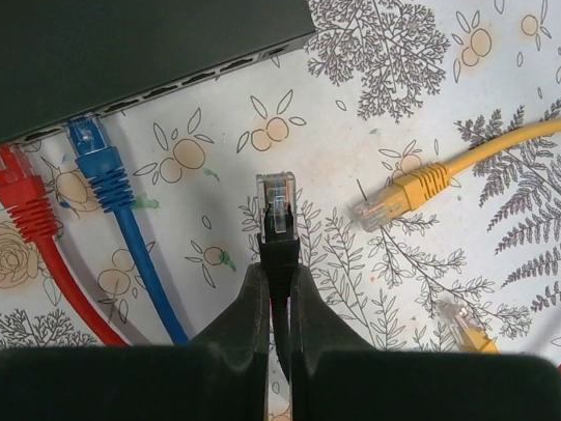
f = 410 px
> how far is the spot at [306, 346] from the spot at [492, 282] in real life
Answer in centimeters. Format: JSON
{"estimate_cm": 15.4}
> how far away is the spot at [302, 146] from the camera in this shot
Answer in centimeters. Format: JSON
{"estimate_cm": 17.0}
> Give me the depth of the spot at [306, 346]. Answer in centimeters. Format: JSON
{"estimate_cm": 7.6}
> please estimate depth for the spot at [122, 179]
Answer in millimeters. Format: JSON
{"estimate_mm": 152}
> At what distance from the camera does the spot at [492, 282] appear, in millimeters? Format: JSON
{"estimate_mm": 194}
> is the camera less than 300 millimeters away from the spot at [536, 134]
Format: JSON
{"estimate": true}
